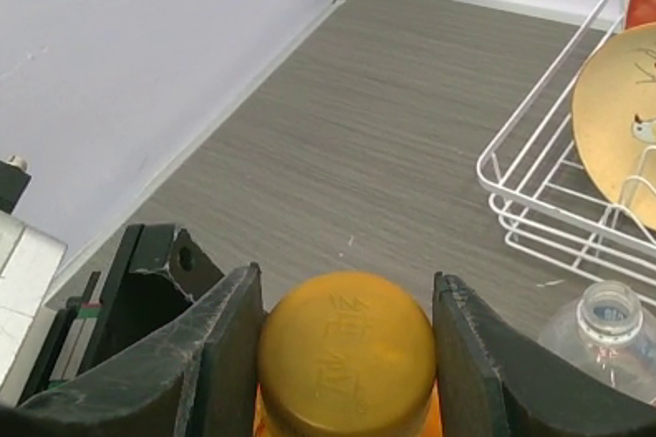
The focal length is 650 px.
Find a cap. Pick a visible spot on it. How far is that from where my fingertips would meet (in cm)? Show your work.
Where the fingertips would meet: pixel (349, 292), depth ~ 14.9 cm
Cap: pixel (347, 356), depth ~ 13.0 cm
Forward = object depth - fingertip depth = 13.0 - 14.9 = -1.9 cm
Right of the fingertips ~ 0.0 cm
Down from the fingertips ~ 1.0 cm
Total distance = sqrt(forward**2 + right**2 + down**2) = sqrt((-1.9)**2 + 0.0**2 + 1.0**2) = 2.1 cm
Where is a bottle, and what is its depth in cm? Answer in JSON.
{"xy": [603, 331], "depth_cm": 31.6}
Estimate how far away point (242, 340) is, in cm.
11.9
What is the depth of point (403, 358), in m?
0.130
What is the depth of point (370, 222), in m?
0.624
